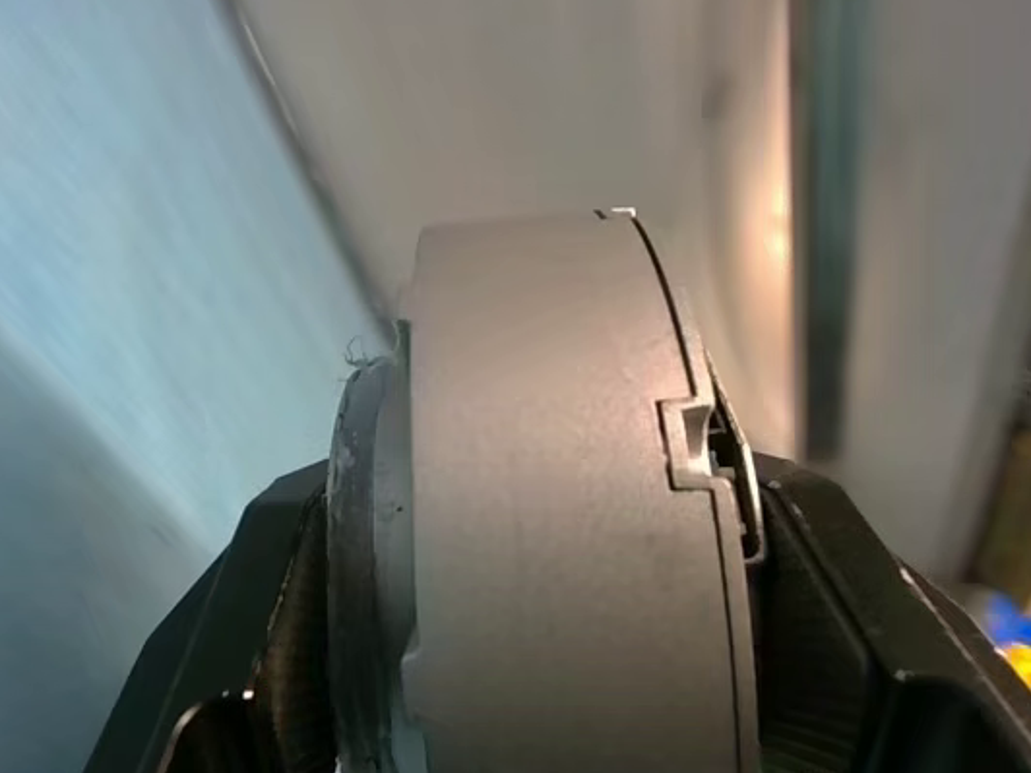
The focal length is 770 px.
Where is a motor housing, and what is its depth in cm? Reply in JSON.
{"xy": [551, 541], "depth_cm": 6.6}
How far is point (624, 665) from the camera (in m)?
0.063
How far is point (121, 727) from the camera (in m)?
0.067
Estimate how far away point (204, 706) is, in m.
0.061
